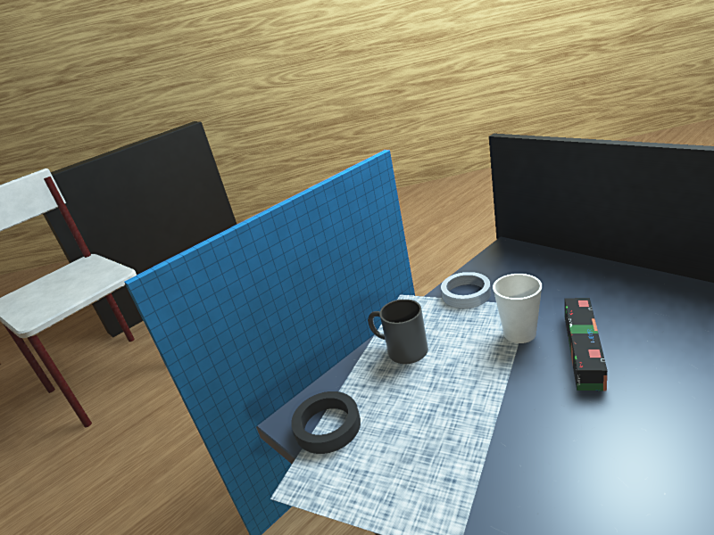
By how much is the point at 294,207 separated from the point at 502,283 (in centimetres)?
54.3

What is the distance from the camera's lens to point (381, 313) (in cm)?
89.8

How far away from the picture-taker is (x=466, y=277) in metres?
1.074

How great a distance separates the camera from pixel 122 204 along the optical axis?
2.359m

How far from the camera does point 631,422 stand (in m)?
0.707

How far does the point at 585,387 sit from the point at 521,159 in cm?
52.2

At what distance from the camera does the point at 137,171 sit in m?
2.371

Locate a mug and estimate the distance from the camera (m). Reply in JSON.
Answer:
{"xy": [402, 334], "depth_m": 0.871}

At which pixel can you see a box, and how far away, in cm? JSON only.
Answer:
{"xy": [585, 345], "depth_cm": 79.7}

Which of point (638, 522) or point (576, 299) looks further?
point (576, 299)

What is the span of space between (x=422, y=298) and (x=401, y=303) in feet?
0.518

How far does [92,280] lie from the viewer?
6.456 feet

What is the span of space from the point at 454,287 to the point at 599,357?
36.1 cm

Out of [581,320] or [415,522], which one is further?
[581,320]

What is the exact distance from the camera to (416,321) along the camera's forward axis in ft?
2.849

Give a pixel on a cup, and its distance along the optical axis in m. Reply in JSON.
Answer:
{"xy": [518, 309], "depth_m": 0.845}

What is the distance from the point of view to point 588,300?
0.892 meters

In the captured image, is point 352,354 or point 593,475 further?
point 352,354

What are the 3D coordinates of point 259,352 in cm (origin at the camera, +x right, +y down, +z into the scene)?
(-23.8, 20.7, 124.9)

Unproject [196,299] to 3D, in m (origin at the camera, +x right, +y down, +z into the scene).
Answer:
(-0.343, 0.068, 1.099)
